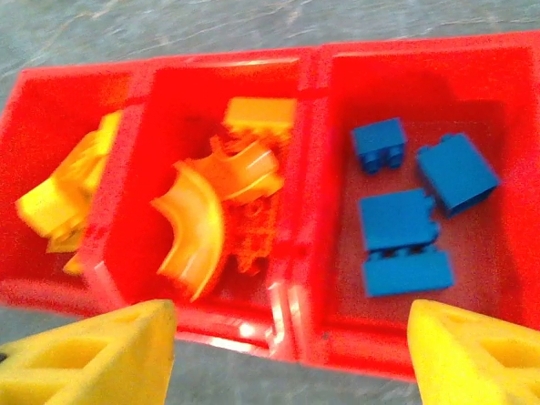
Input: Which side of the frame should the small blue plastic brick at (x=380, y=141) be slid toward to align with the gripper?
a: left
b: right
Output: a
Input: Looking at the image, are the gripper's fingertips to the left or to the right of the blue lego at (x=424, y=270)?
a: right
b: left
Output: b
Input: Suppose the gripper extends 8 cm forward. Do the fingertips end up beyond the point level with the small blue plastic brick at (x=380, y=141)?
a: No
b: Yes
Output: a
Input: Which direction in the image, down or up, should the blue lego at (x=424, y=270) be moved toward the small blue plastic brick at (x=380, y=141)?
a: up
b: down
Output: a
Input: If the gripper were moved 20 cm forward, would its fingertips stop short of the blue lego at (x=424, y=270)?
a: No
b: Yes
Output: a
